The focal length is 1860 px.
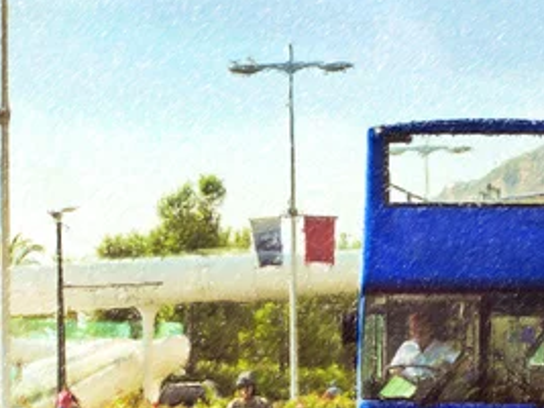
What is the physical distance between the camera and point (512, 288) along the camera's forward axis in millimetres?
17642

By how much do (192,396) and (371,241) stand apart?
46.4 meters

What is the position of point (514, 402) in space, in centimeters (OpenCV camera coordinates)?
(228, 187, 1753)

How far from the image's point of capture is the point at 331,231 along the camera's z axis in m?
48.1

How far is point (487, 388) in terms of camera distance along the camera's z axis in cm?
1761

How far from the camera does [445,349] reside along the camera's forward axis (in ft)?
58.1

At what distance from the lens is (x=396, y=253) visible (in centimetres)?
1785

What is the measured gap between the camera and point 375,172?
17.8m

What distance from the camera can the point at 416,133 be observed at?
704 inches

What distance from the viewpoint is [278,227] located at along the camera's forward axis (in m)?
50.1

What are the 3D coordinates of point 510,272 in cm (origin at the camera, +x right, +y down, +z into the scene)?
(226, 65, 1771)

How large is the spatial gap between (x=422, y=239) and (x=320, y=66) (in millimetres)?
36645

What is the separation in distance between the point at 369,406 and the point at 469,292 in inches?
57.4

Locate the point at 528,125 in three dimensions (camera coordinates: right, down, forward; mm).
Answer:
(2479, -756, 18057)

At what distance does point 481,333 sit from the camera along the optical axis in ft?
57.9
